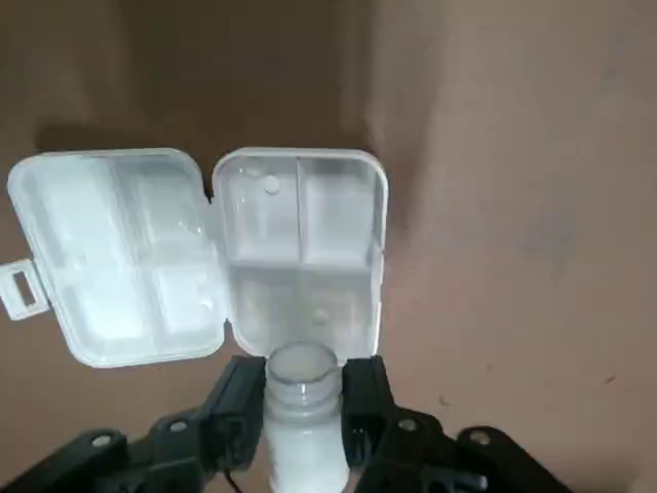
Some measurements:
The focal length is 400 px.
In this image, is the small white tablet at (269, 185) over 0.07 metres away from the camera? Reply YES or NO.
YES
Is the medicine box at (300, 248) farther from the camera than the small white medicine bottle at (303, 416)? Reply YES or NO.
YES
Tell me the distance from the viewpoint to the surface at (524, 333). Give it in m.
0.228 metres
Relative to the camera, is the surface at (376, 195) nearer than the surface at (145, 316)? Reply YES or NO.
YES
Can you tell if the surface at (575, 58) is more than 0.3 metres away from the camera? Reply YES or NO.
NO
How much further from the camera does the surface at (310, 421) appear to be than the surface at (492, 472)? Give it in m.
0.034 metres
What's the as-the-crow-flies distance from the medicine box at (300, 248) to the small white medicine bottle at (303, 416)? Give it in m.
0.081 metres
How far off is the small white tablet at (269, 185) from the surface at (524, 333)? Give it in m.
0.168 metres
